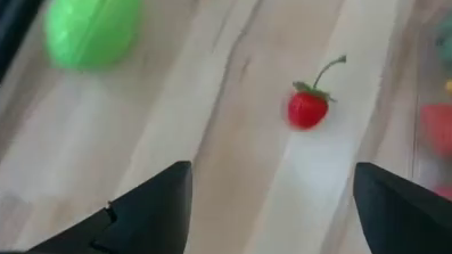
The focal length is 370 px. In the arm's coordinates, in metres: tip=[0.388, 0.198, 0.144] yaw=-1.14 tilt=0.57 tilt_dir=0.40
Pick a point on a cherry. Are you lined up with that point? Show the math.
Cherry: at (306, 108)
Going straight down, the gripper lands at: (255, 186)
Error right in the picture ≈ 0.032 m
Error up in the picture ≈ 0.046 m
Picture right, in the arm's axes = (cos(yaw), sin(yaw)) = (cos(-1.14), sin(-1.14)) = (0.418, -0.909)
Picture up, in the arm's axes = (-sin(yaw), cos(yaw)) = (0.909, 0.418)
Move = error right × picture right + error up × picture up = 0.032 × (0.418, -0.909) + 0.046 × (0.909, 0.418) = (0.055, -0.010) m
New position = tip + move = (0.388, 0.198) + (0.055, -0.010) = (0.443, 0.188) m
Distance to move = √(0.055² + (-0.010)²) = 0.056 m
Lined up (within 0.02 m)? 0.056 ≥ 0.02, so no
